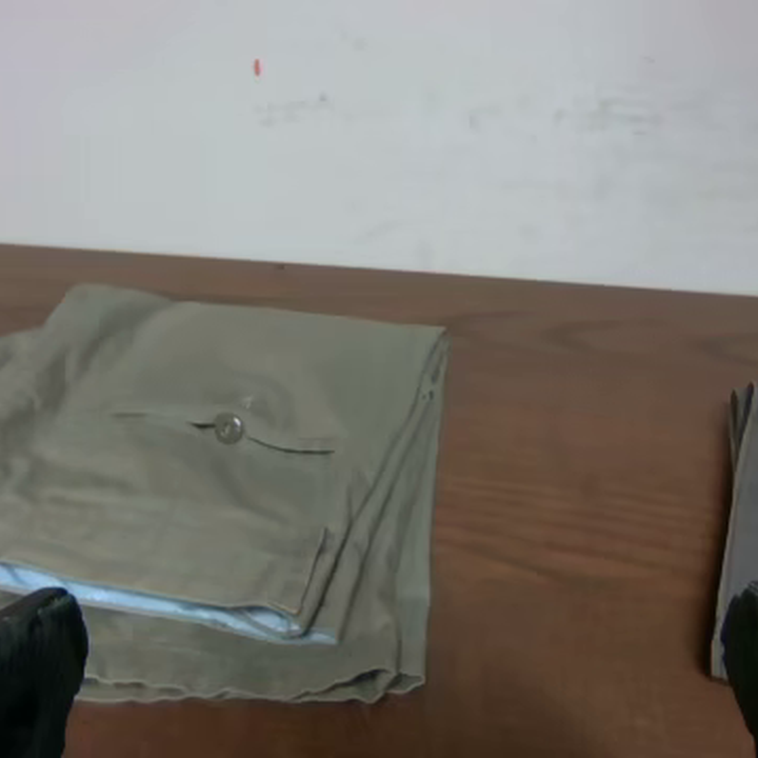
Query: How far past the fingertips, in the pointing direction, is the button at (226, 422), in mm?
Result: approximately 252 millimeters
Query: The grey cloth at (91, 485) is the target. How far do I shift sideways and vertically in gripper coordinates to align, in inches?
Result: 6.0 inches left; 4.6 inches down
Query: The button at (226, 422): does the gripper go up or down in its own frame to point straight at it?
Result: down
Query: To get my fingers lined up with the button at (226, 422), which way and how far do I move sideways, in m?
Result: 0.099 meters left
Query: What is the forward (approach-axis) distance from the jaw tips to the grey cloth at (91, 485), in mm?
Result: approximately 199 millimeters
